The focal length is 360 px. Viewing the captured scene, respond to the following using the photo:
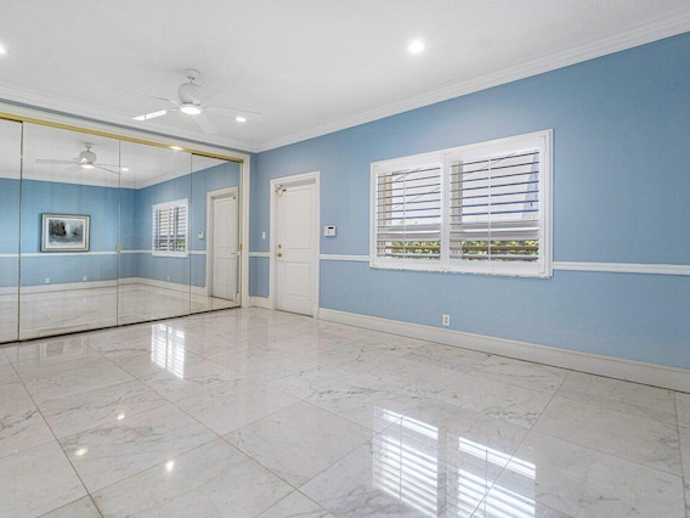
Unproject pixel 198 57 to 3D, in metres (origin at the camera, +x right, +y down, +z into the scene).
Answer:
(-1.41, -1.93, 3.40)

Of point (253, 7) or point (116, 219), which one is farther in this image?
point (116, 219)

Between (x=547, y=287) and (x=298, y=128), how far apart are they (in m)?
4.02

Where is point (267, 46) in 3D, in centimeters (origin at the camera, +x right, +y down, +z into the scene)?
(-70, -192, 321)

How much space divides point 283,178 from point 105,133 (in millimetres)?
2535

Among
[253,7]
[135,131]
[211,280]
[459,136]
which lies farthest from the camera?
[211,280]

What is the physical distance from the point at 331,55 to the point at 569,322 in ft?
10.9

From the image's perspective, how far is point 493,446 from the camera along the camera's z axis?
6.66 feet

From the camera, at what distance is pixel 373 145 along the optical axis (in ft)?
15.5

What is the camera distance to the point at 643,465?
1.88 m

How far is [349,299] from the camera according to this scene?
506 cm

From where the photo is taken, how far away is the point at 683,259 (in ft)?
9.29

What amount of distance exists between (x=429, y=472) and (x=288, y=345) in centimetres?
246

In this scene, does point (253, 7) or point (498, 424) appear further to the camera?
point (253, 7)

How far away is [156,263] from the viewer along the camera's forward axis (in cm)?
548

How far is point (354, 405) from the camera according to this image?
253cm

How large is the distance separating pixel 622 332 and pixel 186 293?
5.66m

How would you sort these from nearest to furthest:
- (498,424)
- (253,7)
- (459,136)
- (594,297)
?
(498,424) < (253,7) < (594,297) < (459,136)

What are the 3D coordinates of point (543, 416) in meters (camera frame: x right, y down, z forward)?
(1.32, 1.05, 2.40)

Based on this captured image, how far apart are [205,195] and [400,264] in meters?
3.64

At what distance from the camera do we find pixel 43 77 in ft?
12.2

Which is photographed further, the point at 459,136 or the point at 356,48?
the point at 459,136

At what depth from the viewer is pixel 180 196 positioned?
18.8 feet
